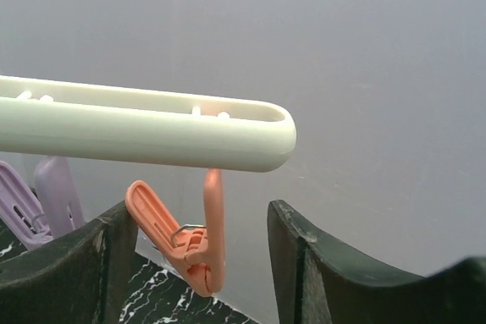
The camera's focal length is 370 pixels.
(1) State whether the purple clip near (58, 197) appears to the right or left of the fingertips in the image.
Solution: Left.
(2) The orange clip near (190, 244) is the target. Which way does the purple clip near (58, 197) have to move in the image to reach it, right or left?
Solution: Right.
